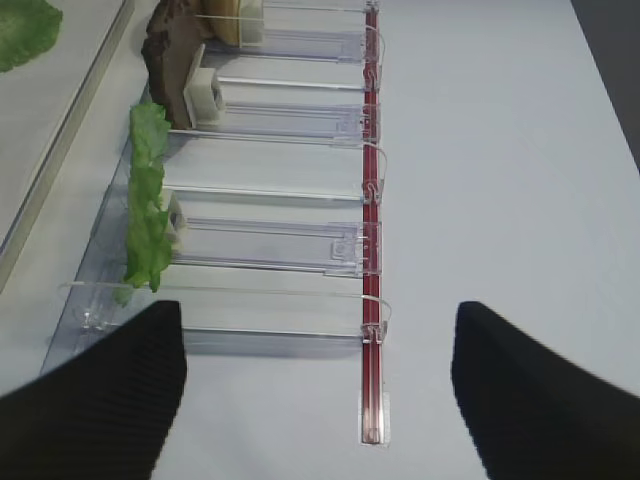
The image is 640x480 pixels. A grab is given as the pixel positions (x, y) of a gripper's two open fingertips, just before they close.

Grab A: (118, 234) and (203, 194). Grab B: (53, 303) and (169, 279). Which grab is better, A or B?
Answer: A

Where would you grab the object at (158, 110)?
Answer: [[108, 192], [192, 179]]

